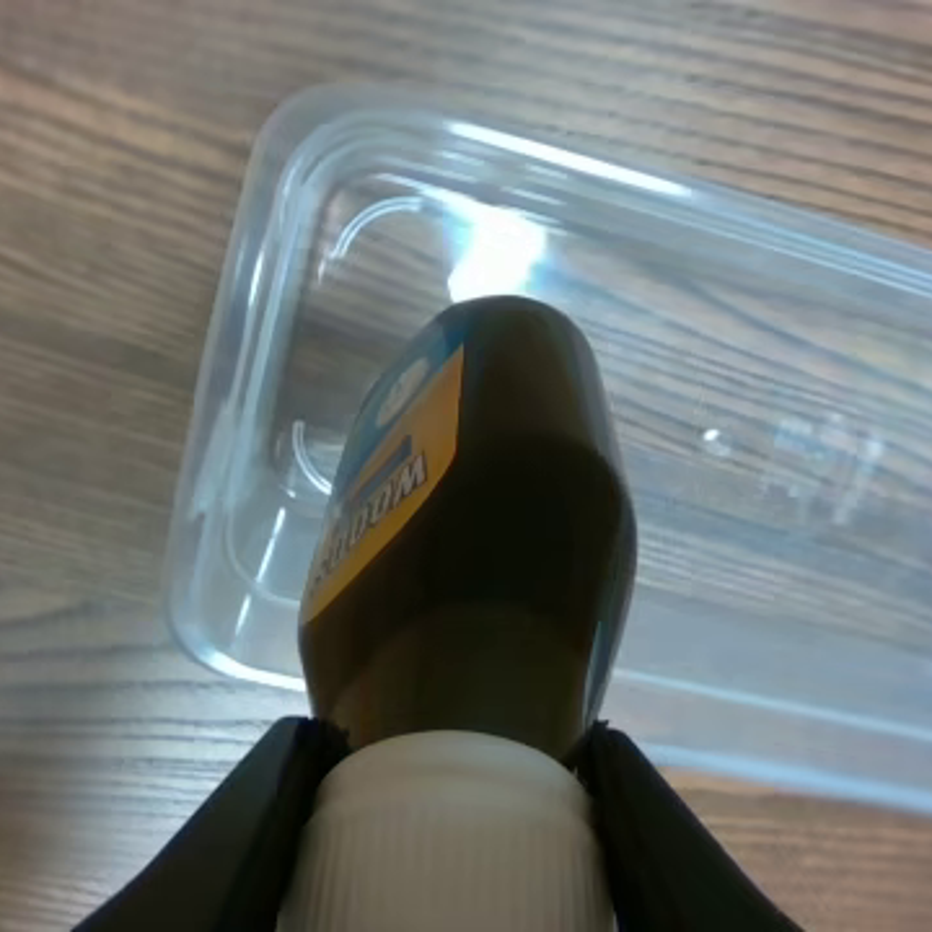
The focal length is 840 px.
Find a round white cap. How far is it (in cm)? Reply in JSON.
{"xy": [451, 845], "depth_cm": 7.1}
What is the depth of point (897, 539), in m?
0.312
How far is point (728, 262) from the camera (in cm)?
27.6
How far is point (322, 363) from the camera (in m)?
0.273
